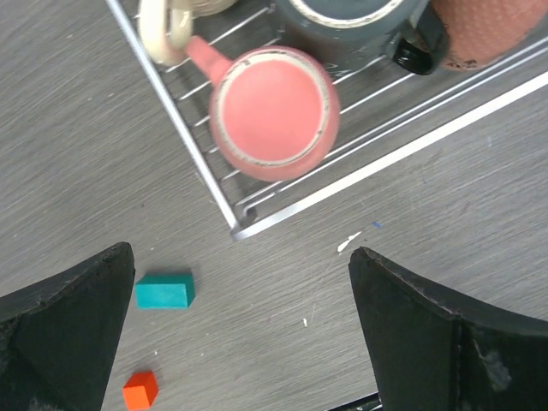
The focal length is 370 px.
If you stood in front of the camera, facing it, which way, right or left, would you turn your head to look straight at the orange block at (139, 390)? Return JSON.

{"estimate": "right"}

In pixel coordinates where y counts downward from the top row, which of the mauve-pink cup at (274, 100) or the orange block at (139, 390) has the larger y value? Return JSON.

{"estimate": "the orange block"}

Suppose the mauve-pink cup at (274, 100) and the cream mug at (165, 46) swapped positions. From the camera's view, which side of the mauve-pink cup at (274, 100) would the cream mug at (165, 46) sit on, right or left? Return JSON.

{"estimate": "right"}

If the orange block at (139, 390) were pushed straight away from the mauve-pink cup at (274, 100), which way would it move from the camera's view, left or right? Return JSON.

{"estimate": "left"}

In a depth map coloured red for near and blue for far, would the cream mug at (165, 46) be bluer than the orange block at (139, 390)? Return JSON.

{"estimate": "no"}

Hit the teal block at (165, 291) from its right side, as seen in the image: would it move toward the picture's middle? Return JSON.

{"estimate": "no"}

